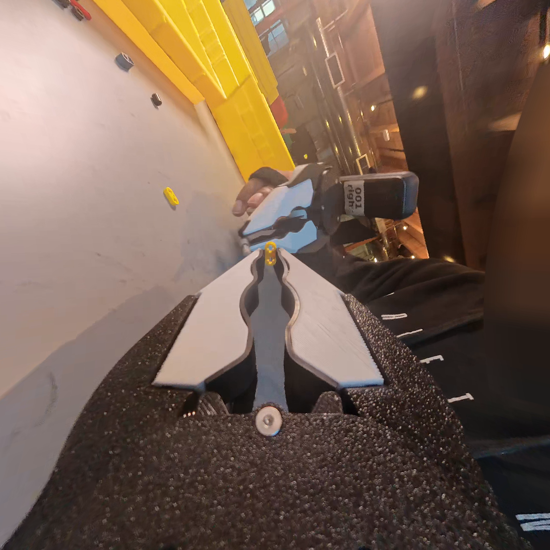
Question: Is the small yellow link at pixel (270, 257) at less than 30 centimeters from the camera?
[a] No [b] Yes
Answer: b

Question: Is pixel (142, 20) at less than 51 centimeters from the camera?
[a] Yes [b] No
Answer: a

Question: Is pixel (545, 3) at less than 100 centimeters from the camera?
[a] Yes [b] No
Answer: b

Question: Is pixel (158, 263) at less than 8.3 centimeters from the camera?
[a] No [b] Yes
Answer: a

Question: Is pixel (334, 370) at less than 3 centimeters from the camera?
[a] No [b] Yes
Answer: a

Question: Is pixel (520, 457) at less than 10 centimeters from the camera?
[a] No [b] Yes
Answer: a

